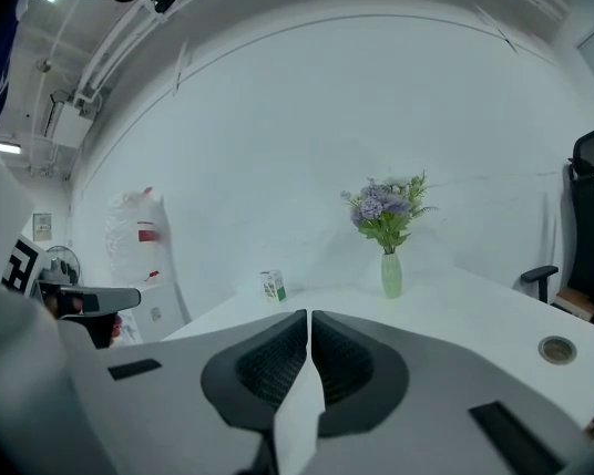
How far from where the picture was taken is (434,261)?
50.3 cm

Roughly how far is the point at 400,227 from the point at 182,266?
1.01 metres

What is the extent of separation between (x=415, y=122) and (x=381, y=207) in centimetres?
51.9

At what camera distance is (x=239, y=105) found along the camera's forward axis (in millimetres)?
672

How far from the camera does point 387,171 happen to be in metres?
0.53

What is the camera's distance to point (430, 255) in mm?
507

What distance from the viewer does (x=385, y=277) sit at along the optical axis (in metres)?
0.41

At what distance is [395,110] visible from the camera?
0.50 metres

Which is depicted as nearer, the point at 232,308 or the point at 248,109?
the point at 232,308

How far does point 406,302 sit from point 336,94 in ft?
2.64

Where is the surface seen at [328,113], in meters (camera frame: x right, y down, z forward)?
(0.122, -0.502, 0.568)

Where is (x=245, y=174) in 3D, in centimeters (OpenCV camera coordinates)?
(-22.4, -27.0, 67.8)

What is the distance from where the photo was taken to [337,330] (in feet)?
0.27

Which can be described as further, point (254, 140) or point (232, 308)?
point (254, 140)

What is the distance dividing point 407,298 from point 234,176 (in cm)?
78.8

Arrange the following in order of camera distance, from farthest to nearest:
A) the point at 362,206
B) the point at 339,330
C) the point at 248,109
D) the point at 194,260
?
the point at 194,260 → the point at 248,109 → the point at 362,206 → the point at 339,330

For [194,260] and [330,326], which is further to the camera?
[194,260]

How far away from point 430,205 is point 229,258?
0.84m

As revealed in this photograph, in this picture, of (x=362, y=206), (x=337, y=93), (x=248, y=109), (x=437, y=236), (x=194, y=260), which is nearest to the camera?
(x=362, y=206)

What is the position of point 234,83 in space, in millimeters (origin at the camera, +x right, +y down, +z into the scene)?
(-355, -825, 677)

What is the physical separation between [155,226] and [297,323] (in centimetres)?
109.5

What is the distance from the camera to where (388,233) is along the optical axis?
37.0cm

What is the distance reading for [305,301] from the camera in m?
0.53
